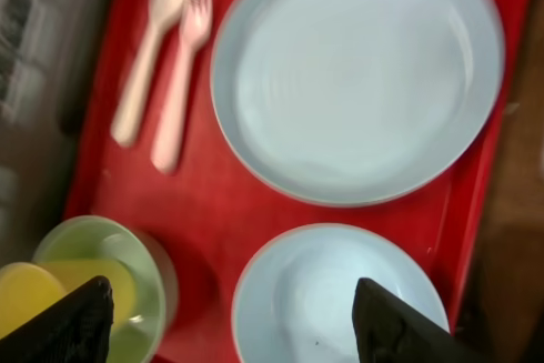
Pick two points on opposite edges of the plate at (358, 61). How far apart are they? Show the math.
Physical span ≈ 18.5 cm
Opposite edges: (211, 84), (499, 84)
Span in the image = 499 − 211 = 288 px
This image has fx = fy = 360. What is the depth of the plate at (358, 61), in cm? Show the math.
Depth = focal length × physical span / span in the image = 360 × 18.5 / 288 = 23.1 cm
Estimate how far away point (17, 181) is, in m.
0.290
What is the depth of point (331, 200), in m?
0.240
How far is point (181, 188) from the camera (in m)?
0.295
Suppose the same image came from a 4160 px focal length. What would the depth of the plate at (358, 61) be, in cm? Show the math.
Depth = focal length × physical span / span in the image = 4160 × 18.5 / 288 = 267.2 cm
